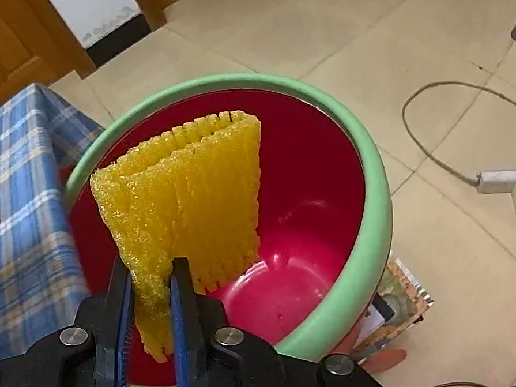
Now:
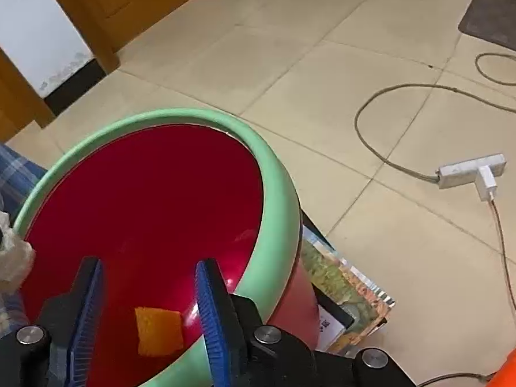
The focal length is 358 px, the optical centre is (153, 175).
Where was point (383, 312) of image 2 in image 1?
[421, 310]
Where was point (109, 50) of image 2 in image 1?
[156, 7]
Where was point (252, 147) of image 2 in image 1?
[346, 125]
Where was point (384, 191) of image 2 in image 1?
[425, 186]
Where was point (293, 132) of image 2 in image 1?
hidden
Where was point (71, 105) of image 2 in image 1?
[113, 58]
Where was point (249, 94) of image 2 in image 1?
[299, 67]
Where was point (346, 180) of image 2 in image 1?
[389, 168]
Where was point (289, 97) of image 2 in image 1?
[338, 76]
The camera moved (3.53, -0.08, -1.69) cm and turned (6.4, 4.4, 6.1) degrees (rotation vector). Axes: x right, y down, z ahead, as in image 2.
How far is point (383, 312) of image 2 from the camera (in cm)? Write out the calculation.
Match in image 1: (421, 310)
Lens distortion: too large to triangulate
Depth ≈ 31.2 cm
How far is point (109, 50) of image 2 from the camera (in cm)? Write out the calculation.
Match in image 1: (156, 7)
Lens distortion: too large to triangulate
Depth ≈ 182.6 cm
